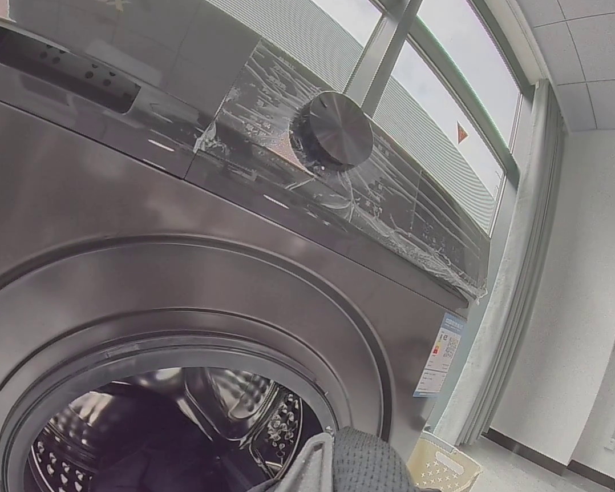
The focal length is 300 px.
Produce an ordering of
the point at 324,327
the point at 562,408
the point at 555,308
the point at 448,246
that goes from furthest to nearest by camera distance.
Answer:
1. the point at 555,308
2. the point at 562,408
3. the point at 448,246
4. the point at 324,327

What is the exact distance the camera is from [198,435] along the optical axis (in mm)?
461

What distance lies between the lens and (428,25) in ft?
4.293

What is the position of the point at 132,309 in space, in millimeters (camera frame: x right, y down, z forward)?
(-113, 38, 173)

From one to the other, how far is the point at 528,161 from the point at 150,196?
239.2cm

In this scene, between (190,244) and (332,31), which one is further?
(332,31)

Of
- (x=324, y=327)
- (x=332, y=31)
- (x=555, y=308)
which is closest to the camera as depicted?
(x=324, y=327)

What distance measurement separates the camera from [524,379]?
1.722 m

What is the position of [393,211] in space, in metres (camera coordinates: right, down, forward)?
(0.075, -0.031, 0.252)

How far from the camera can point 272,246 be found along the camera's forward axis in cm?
20.8

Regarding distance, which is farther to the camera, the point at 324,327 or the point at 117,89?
the point at 324,327

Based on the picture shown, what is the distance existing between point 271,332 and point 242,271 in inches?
2.19

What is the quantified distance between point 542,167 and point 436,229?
7.247 ft

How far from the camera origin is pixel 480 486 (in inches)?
41.45

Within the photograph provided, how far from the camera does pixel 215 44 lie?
0.172m

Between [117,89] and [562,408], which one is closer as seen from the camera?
[117,89]

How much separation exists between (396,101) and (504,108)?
4.073 ft

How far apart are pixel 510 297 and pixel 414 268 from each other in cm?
175.4

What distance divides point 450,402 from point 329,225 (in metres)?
1.860

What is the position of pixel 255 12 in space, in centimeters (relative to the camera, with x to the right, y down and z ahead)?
(-20.7, -87.8, 96.2)

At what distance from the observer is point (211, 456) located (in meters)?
0.432

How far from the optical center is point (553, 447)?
1353 mm

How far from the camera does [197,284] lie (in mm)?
193
